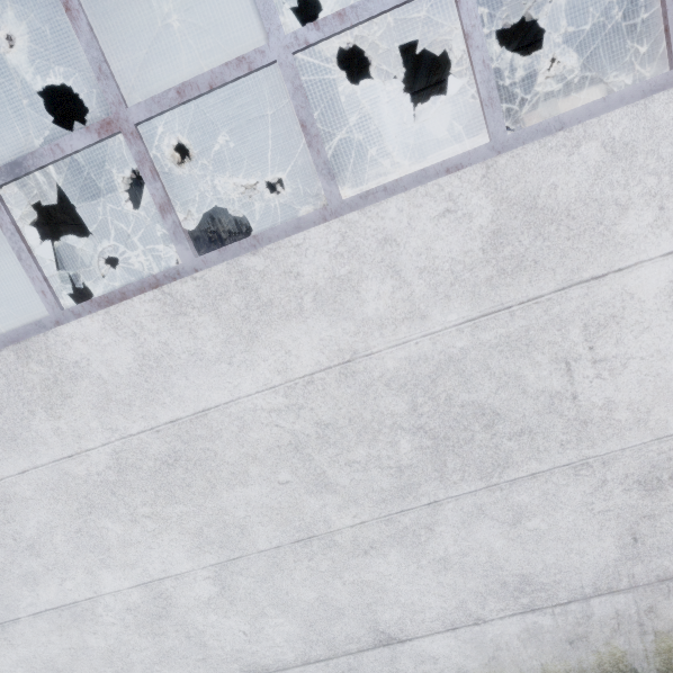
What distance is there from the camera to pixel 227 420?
2.77m

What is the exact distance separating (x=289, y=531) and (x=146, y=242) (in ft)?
25.8

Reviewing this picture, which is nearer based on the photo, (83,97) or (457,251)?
(457,251)

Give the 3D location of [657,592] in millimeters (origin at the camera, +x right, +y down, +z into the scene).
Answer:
(2687, 2137, 3019)

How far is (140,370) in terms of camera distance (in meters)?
2.69

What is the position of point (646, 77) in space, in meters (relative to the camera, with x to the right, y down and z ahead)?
(10.80, -9.04, 12.28)

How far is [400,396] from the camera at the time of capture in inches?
105

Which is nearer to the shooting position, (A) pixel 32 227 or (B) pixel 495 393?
(B) pixel 495 393

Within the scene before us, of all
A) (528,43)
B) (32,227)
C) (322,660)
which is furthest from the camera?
(528,43)

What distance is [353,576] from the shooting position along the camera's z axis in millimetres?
3111

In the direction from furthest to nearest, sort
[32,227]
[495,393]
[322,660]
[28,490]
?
[32,227] > [322,660] > [28,490] > [495,393]

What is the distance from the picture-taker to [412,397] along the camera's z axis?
2.66 meters

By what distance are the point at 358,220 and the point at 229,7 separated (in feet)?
16.6

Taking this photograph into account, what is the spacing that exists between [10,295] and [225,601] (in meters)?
4.78

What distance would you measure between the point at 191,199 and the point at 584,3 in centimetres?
1316

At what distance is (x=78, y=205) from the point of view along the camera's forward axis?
6708 mm

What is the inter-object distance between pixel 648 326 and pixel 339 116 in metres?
11.9

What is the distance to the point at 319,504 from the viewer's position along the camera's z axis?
2934 millimetres

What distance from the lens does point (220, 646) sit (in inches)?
133

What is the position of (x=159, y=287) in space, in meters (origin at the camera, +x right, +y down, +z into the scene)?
(-1.24, -0.34, 2.52)

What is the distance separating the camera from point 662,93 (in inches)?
81.9

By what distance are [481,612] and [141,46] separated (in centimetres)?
804

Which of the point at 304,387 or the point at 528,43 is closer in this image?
the point at 304,387
